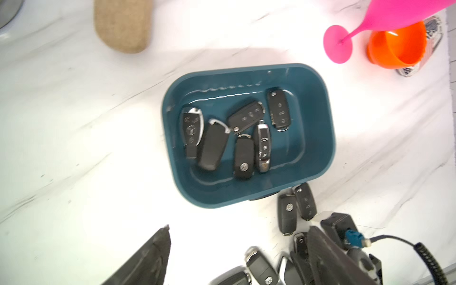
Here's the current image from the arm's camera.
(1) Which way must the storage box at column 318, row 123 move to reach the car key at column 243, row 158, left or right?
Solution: left
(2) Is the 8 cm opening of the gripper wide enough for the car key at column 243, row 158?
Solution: yes
